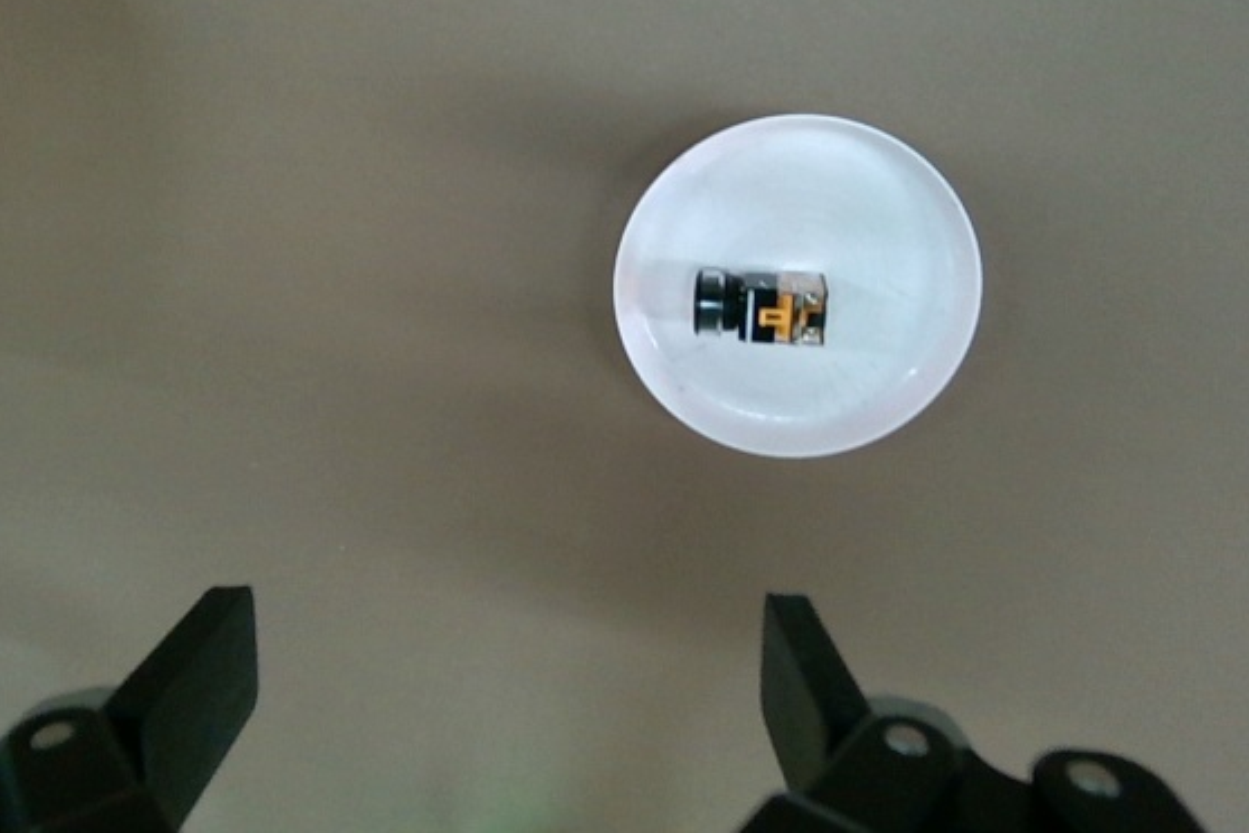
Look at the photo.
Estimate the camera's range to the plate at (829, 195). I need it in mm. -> 438 mm
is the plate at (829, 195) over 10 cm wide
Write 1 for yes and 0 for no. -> 1
